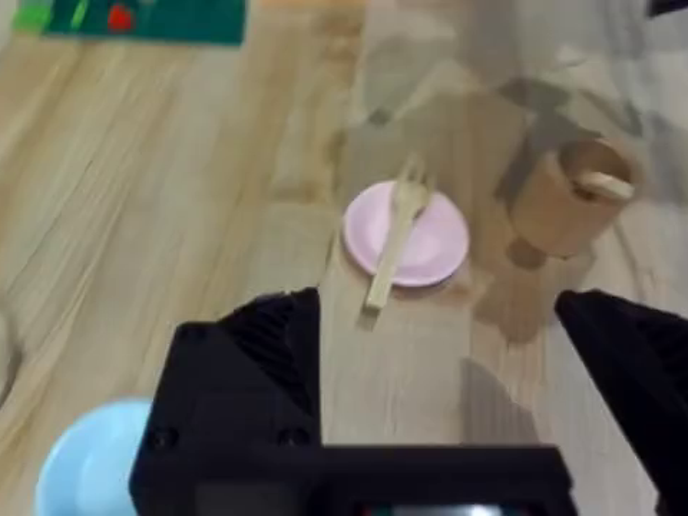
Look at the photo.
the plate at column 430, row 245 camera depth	33.8cm
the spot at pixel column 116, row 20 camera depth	41.2cm
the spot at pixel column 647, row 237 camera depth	36.7cm
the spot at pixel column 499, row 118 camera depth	41.1cm
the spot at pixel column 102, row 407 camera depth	25.9cm
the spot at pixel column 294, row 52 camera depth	42.7cm
